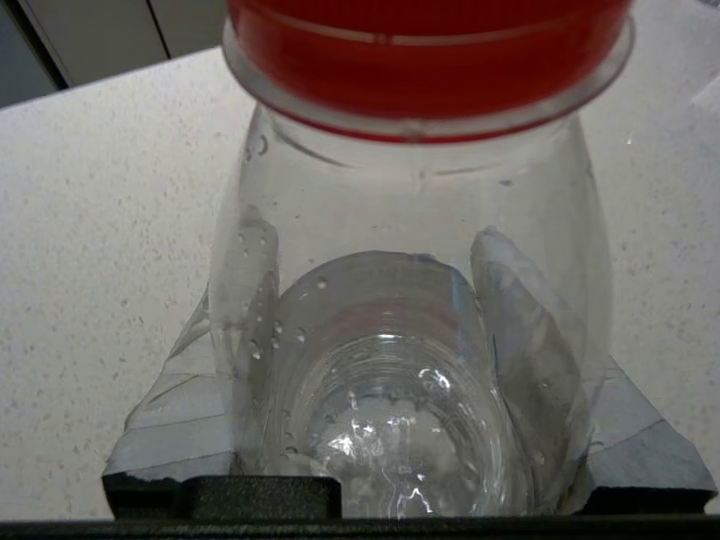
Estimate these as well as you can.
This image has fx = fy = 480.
In camera coordinates, the spot at x=643, y=47 has a depth of 42 cm.
Looking at the spot at x=199, y=109 and the spot at x=689, y=177, the camera sits closer to the spot at x=689, y=177.
From where the picture was taken, the spot at x=673, y=118 is about 37 cm away.
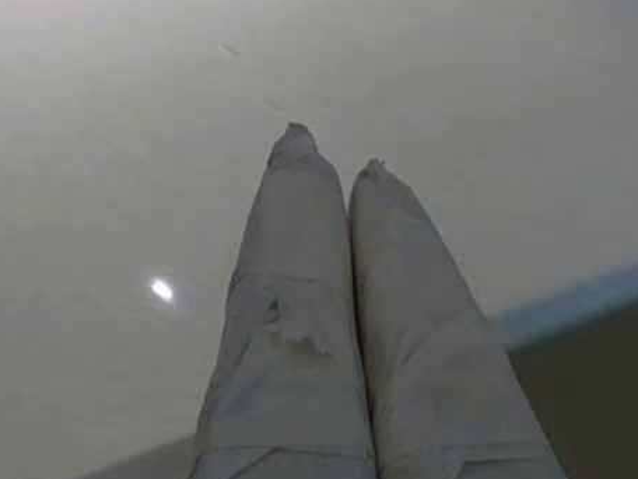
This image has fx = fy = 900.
In camera coordinates, the spot at x=73, y=77 has a depth of 69 cm.
From where the picture was taken, the spot at x=473, y=144 is about 60 cm away.
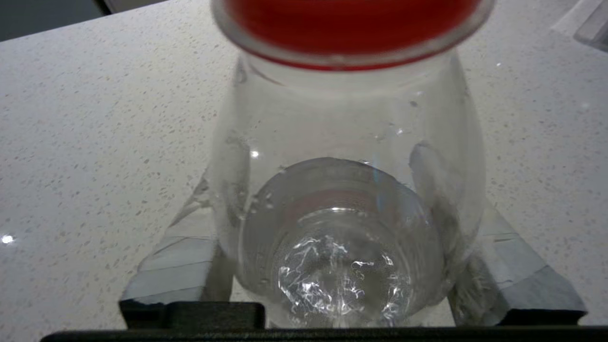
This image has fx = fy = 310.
In camera coordinates, the spot at x=461, y=85 has a depth of 27 cm.
From where the picture was taken, the spot at x=179, y=122 is about 28 cm away.
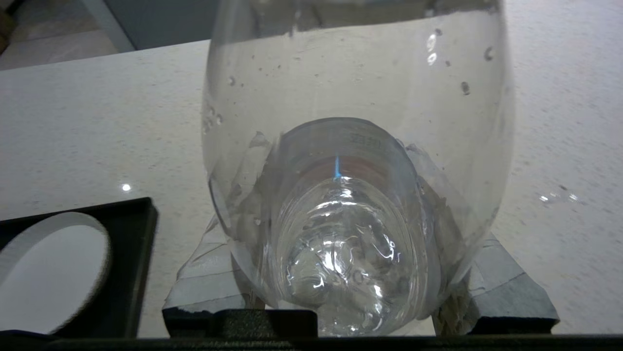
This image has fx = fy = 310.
In camera coordinates, the spot at x=119, y=154 has a depth of 33 cm.
From where the picture was taken, the spot at x=541, y=47 is about 35 cm away.
